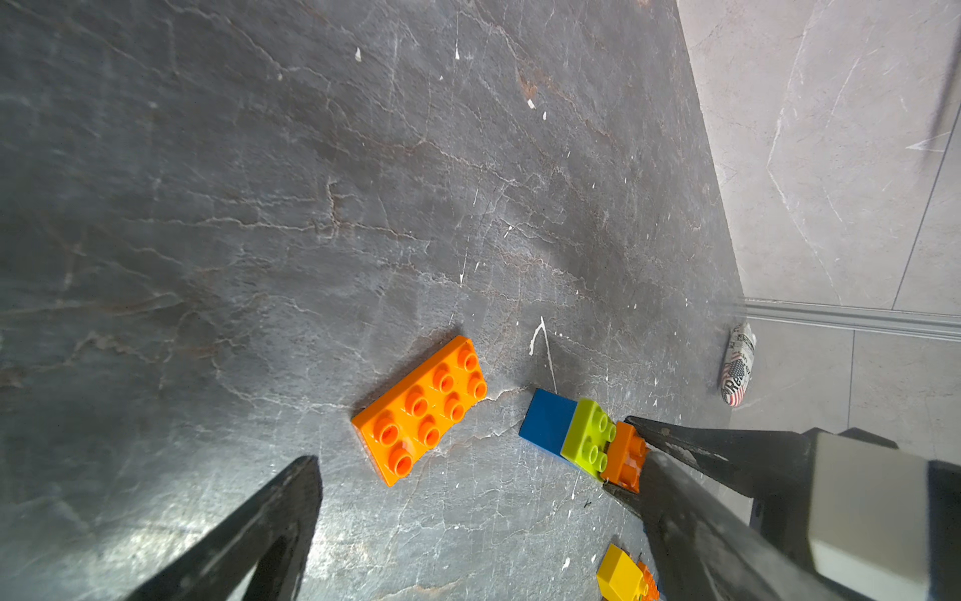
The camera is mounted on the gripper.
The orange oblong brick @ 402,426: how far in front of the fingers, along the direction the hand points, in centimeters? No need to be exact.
4cm from the fingertips.
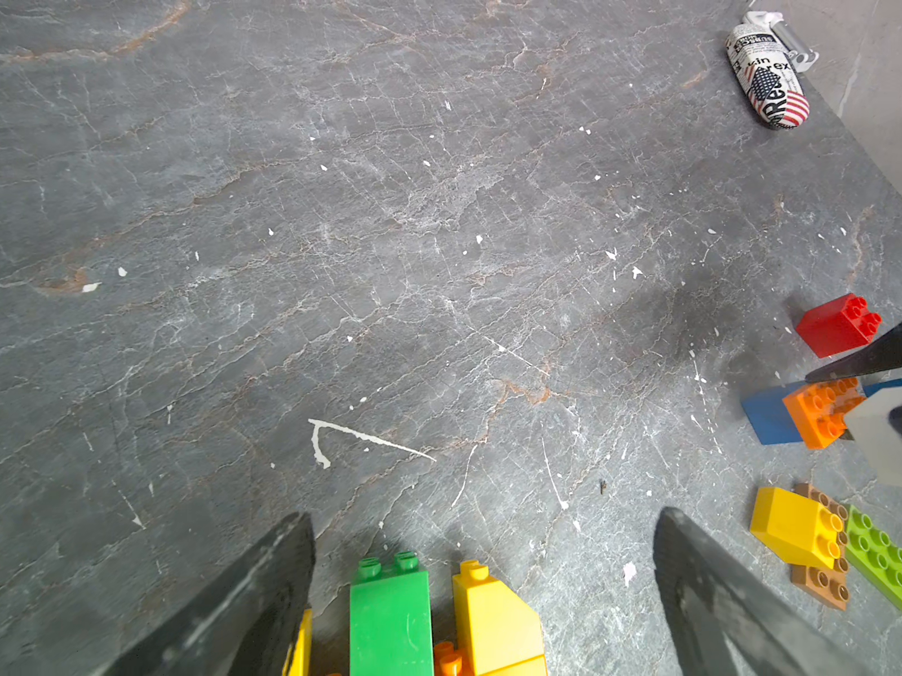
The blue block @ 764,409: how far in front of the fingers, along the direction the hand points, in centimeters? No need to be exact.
15cm from the fingertips.
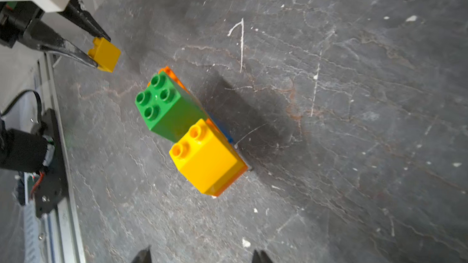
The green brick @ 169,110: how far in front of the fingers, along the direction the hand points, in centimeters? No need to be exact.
7cm from the fingertips.
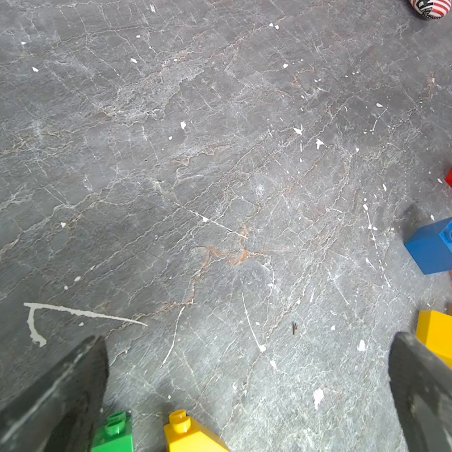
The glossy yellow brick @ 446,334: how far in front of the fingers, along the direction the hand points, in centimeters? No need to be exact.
10cm from the fingertips.
